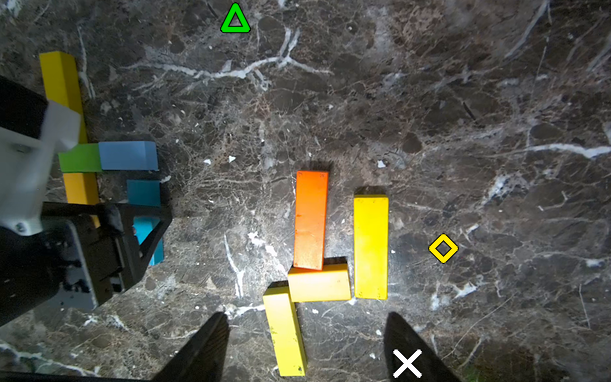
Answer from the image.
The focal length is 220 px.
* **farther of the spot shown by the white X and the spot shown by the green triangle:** The spot shown by the green triangle
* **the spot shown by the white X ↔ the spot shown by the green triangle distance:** 269 millimetres
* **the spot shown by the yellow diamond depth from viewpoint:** 202 millimetres
